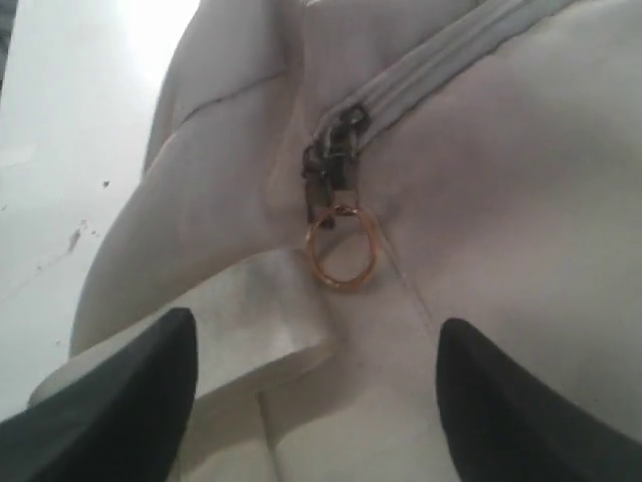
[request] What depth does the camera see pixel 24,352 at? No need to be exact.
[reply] 27 centimeters
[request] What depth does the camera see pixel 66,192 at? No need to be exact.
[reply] 35 centimeters
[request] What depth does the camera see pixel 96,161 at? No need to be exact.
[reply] 37 centimeters
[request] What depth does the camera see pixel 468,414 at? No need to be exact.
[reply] 10 centimeters
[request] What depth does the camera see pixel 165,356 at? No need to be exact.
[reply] 10 centimeters
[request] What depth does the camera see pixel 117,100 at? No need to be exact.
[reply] 41 centimeters
